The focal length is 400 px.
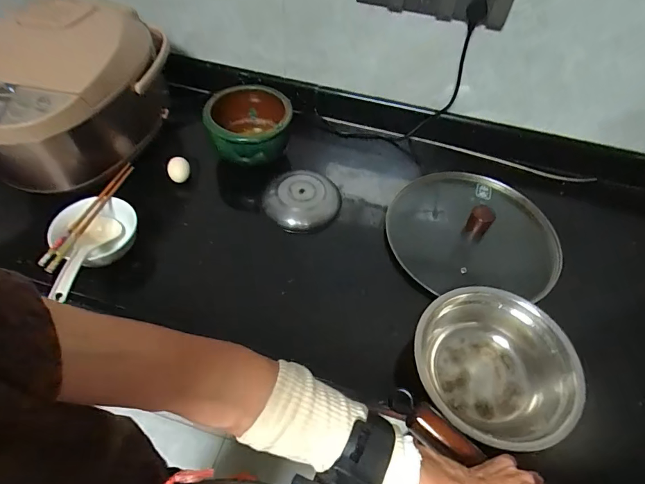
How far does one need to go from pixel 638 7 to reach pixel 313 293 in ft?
2.27

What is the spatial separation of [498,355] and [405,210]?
351mm

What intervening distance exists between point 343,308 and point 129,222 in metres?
0.39

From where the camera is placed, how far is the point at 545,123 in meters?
0.80

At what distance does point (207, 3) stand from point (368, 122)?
41.8 cm

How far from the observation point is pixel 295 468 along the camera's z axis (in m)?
1.12

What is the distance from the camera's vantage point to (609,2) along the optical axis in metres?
0.63

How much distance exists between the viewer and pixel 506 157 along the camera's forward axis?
0.86m

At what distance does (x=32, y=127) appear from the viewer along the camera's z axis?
1.852 feet

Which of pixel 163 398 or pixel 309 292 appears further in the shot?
pixel 309 292

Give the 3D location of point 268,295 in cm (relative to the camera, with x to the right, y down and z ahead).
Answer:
(-9.1, 8.9, 67.1)

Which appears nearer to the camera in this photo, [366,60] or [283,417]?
[283,417]

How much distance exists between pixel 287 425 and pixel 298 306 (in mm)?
363

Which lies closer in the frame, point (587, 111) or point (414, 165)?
point (587, 111)

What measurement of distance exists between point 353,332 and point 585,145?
0.61 metres

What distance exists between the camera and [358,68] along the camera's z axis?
0.81m

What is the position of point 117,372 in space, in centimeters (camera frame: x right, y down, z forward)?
(-12.7, 8.1, 24.7)

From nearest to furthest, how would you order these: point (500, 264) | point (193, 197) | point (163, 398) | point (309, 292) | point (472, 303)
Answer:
point (163, 398) → point (472, 303) → point (309, 292) → point (193, 197) → point (500, 264)

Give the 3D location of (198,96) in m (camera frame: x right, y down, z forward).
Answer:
(-0.295, -0.344, 0.942)

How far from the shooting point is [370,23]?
28.42 inches

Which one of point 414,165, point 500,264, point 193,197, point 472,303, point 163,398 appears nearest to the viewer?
point 163,398

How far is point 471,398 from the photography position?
55.0cm

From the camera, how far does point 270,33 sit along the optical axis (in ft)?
2.58
